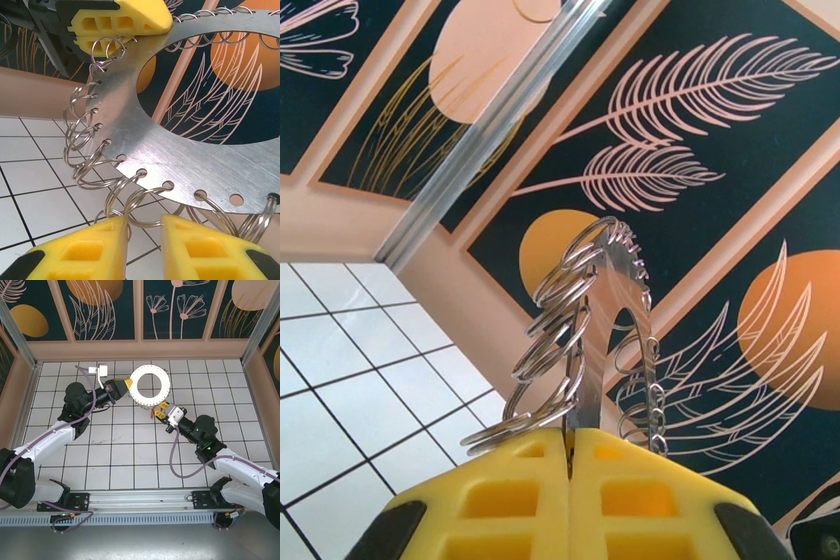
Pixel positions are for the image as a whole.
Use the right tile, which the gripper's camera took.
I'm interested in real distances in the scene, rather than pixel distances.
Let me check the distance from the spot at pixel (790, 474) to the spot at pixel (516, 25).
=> That's roughly 779mm.
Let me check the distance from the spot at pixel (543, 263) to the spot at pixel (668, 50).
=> That's roughly 390mm.
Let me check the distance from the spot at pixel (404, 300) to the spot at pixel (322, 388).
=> That's roughly 278mm.
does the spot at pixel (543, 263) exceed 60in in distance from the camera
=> no
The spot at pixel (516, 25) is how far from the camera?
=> The spot at pixel (516, 25) sits about 681mm away.
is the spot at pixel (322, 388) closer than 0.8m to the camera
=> yes
